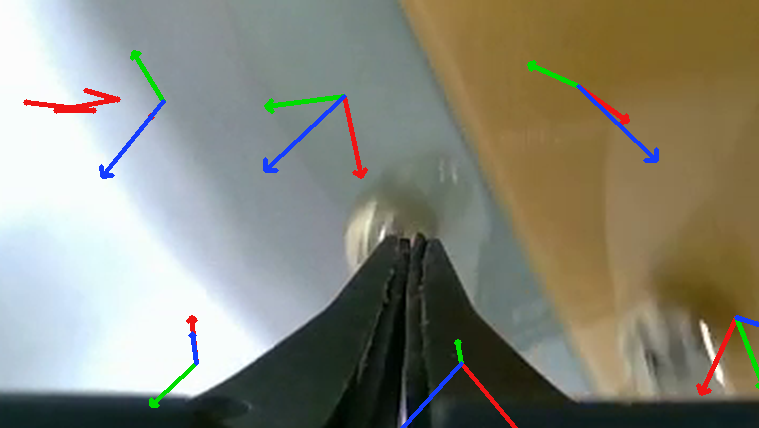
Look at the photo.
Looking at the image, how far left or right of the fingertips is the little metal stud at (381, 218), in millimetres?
left by 9 mm

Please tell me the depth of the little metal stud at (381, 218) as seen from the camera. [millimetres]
204 mm

